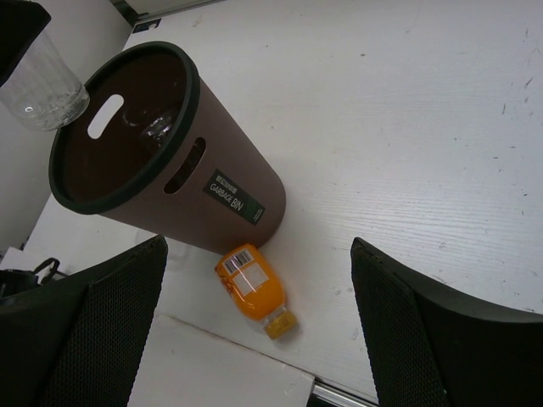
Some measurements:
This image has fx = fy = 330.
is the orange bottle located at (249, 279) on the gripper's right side No.
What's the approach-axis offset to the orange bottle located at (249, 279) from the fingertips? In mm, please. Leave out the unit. 107
